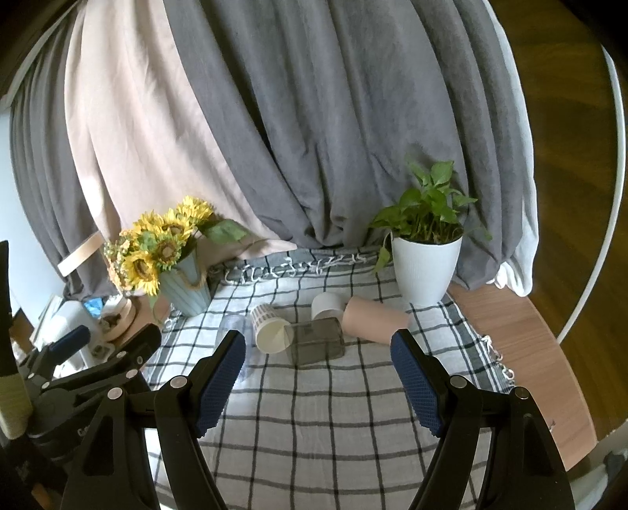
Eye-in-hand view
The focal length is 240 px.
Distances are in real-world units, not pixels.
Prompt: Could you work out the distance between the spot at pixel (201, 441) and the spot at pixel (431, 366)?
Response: 392 mm

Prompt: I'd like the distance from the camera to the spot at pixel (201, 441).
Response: 284 mm

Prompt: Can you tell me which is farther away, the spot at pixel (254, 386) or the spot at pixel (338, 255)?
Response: The spot at pixel (338, 255)

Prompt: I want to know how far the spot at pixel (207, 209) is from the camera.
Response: 486 mm

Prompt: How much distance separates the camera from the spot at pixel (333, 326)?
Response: 387 mm

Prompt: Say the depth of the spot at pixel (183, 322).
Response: 534 mm

